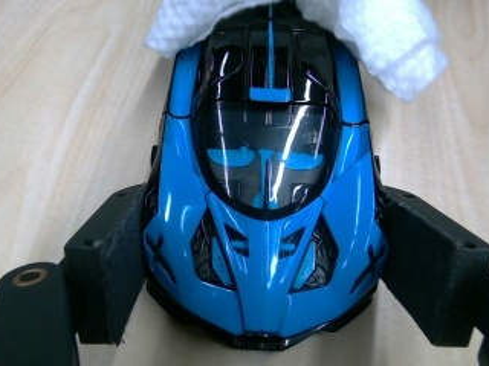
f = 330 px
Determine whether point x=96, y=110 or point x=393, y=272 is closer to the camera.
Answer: point x=393, y=272
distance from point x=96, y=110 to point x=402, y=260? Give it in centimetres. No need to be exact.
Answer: 12
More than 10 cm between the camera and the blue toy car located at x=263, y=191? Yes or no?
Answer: No
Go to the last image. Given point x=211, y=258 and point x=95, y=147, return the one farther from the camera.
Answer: point x=95, y=147
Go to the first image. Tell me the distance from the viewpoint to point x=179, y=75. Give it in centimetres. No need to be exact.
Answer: 9
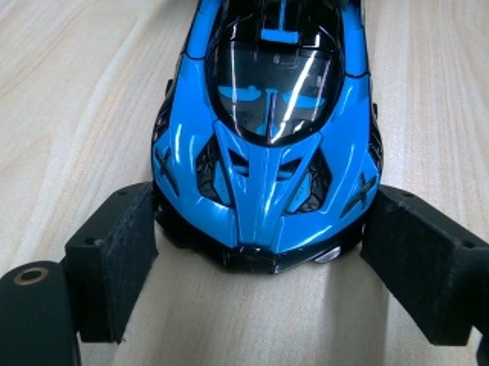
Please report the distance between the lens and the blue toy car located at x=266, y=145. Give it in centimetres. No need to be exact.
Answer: 8
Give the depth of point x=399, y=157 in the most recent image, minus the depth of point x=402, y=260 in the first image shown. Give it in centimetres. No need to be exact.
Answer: 4
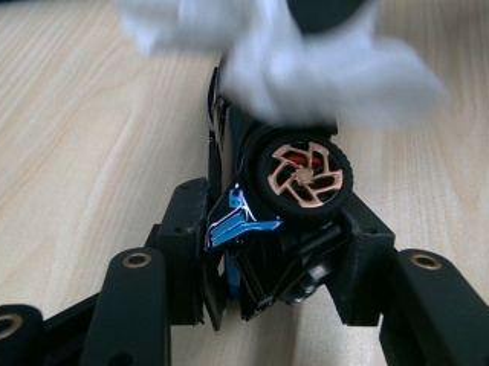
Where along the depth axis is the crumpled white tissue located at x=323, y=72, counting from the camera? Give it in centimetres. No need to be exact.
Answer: 7
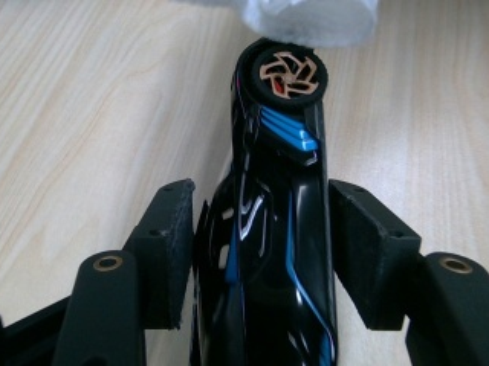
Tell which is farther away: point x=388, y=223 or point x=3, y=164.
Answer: point x=3, y=164
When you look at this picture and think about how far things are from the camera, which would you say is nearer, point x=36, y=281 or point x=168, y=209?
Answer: point x=168, y=209
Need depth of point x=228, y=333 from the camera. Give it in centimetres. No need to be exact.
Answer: 8
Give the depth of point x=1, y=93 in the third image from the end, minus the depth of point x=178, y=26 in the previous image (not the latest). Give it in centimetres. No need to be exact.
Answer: 5
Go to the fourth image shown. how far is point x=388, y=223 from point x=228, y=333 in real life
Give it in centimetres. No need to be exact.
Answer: 4
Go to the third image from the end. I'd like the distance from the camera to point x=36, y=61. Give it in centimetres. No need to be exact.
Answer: 14
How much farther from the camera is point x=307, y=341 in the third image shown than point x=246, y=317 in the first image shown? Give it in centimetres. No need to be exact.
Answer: 5
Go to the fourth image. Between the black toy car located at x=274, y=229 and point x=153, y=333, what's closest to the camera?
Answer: black toy car located at x=274, y=229
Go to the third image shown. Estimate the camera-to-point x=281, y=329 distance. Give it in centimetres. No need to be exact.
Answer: 12
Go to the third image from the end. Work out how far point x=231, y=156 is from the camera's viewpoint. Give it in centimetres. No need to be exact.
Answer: 8
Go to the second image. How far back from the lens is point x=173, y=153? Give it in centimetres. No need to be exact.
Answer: 8
